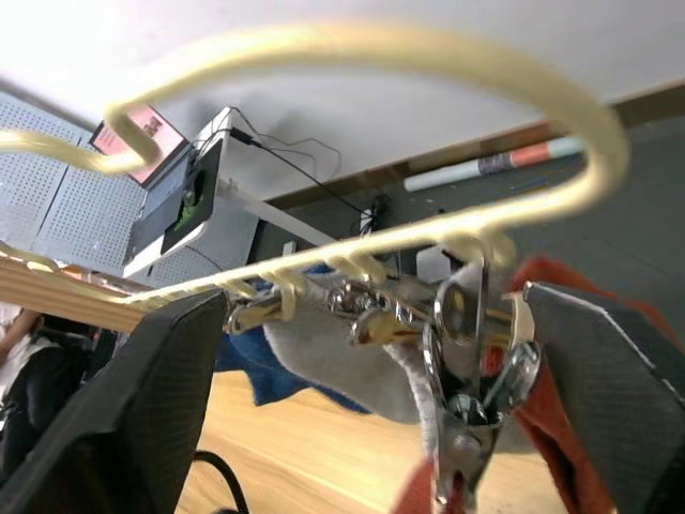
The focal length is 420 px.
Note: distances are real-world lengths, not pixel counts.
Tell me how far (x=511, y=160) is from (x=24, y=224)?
150.5 centimetres

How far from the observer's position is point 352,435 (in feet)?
1.373

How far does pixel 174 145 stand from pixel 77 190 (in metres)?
0.487

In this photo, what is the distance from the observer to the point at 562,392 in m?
0.086

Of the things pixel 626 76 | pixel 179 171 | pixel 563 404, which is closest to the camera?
pixel 563 404

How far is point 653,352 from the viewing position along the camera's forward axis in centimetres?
6.5

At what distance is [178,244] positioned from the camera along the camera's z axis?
1042mm

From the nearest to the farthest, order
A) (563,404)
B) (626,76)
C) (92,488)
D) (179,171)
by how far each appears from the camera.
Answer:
(92,488) → (563,404) → (626,76) → (179,171)

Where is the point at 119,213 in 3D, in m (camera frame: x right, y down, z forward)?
(-0.808, -0.145, 1.510)

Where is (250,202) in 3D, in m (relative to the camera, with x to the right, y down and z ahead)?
(-0.245, -0.137, 1.135)

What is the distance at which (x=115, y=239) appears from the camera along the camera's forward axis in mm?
1497

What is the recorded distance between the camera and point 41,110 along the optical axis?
1.392 m

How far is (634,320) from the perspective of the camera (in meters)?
0.071

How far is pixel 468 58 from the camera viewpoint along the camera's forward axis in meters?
0.105

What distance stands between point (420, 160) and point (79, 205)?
1168 mm

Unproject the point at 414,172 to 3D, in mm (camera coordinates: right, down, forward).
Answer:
(242, -263, 1365)

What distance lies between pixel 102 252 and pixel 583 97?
1.642 metres

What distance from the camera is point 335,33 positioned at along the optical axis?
103 mm

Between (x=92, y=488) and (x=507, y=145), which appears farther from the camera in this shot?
(x=507, y=145)

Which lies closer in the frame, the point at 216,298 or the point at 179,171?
the point at 216,298

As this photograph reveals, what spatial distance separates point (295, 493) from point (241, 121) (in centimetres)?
99.7

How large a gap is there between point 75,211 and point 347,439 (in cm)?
140.3

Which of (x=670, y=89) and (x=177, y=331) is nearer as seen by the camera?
(x=177, y=331)
